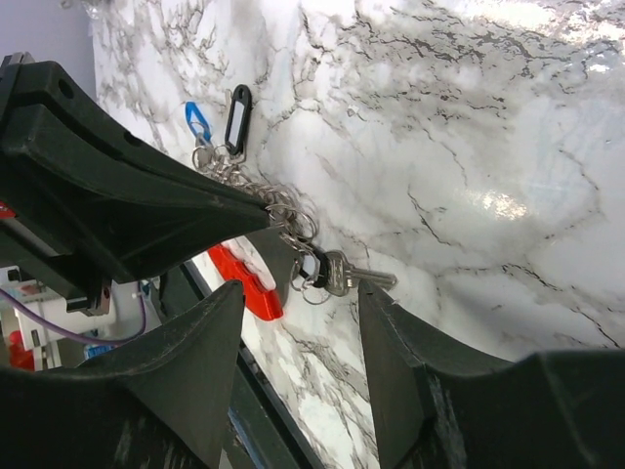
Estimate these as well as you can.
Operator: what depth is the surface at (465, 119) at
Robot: About 140 mm
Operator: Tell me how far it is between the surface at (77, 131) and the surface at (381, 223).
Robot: About 135 mm
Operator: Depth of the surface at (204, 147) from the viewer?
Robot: About 315 mm
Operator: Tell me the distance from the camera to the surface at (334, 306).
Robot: About 219 mm
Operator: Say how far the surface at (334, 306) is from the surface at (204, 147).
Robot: About 181 mm
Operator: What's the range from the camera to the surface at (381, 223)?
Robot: About 180 mm
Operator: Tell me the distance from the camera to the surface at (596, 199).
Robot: About 112 mm
